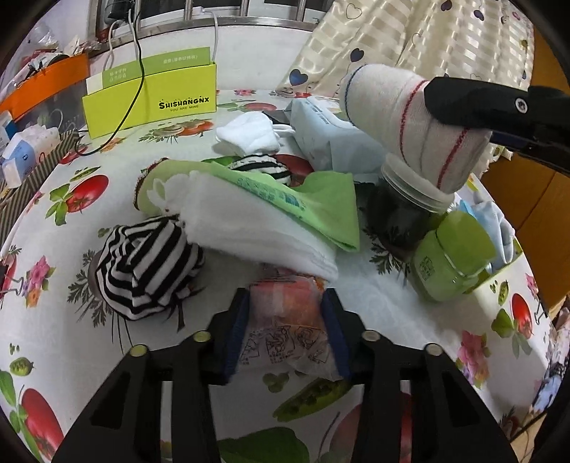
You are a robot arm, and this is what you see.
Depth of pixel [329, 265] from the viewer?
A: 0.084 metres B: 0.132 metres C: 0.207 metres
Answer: B
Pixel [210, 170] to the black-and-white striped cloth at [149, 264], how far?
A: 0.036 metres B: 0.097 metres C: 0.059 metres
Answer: C
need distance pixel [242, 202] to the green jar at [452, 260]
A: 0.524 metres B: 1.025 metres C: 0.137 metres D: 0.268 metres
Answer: C
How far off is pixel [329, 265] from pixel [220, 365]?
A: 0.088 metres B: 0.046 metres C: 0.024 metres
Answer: A
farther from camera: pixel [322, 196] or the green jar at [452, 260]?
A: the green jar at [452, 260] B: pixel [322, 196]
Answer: B
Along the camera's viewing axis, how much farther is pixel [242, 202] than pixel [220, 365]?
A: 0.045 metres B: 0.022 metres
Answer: A
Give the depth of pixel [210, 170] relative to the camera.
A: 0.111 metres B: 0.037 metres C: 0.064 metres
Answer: A
